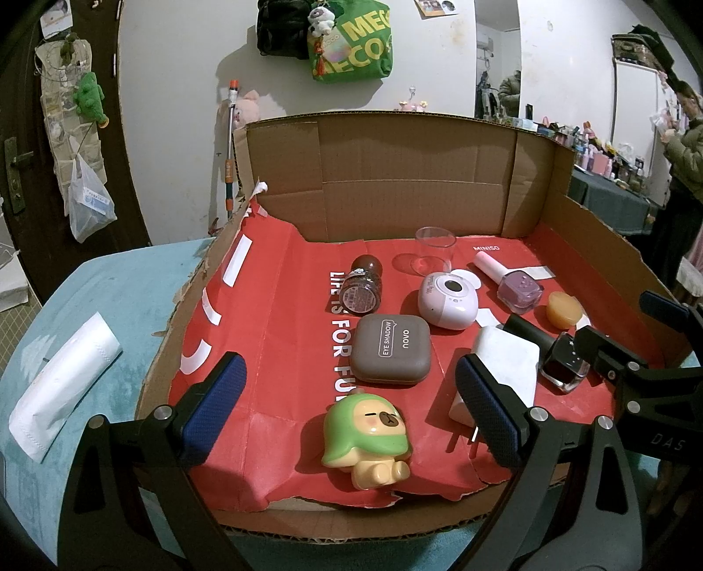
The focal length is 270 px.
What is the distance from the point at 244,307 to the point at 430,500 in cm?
16.2

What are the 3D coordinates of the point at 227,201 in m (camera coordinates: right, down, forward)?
(-0.507, -0.328, 1.021)

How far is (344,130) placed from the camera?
0.224 m

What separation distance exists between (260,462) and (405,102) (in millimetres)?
1279

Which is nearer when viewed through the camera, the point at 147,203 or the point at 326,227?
the point at 326,227

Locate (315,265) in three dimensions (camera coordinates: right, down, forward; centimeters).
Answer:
(-3.2, -1.4, 25.7)

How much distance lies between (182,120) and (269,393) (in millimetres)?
1315

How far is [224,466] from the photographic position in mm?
96

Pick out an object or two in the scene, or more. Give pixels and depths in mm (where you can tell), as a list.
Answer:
- clear cup (434, 251)
- brown eye-shadow case (392, 349): 153 mm
- white block (505, 365): 129 mm
- cardboard tray (413, 176): 255 mm
- small brown-capped jar (363, 288): 190 mm

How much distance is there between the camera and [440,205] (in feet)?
0.899

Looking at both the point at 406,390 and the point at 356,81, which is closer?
the point at 406,390

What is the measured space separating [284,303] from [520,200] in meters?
0.283

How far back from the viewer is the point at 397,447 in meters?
0.097

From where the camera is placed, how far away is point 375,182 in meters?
0.258

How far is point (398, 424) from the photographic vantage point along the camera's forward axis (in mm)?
106

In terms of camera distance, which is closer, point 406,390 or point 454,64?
point 406,390

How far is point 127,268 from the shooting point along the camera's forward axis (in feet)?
0.901

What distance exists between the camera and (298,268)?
0.242 meters
